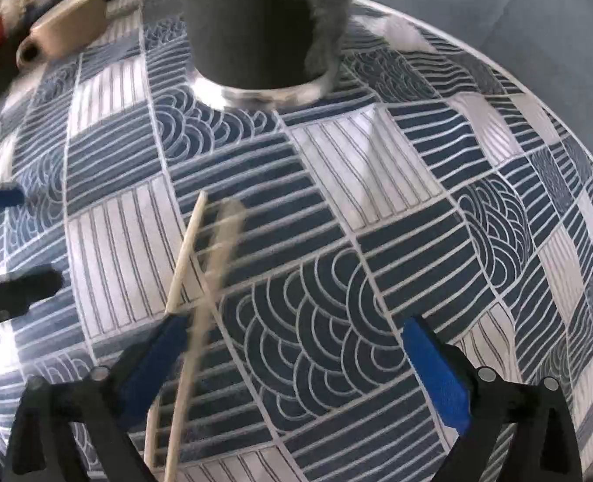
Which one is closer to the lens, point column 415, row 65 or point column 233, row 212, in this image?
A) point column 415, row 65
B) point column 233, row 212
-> B
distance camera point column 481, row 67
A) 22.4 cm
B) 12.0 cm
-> A
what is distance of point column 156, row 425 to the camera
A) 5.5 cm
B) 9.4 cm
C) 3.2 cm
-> B
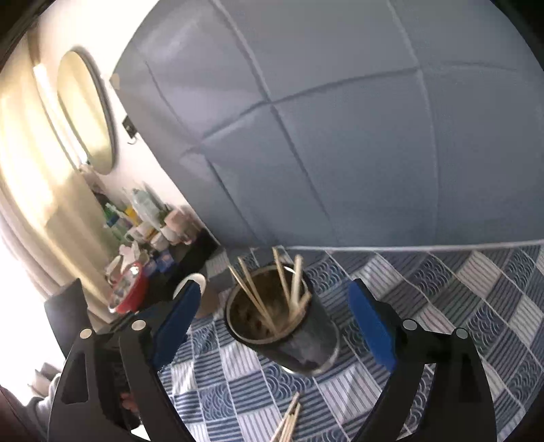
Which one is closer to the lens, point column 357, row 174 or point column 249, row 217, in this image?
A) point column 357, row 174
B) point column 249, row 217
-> A
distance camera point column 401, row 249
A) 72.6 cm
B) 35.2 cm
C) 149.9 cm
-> B
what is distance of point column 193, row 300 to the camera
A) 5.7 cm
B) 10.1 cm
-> B
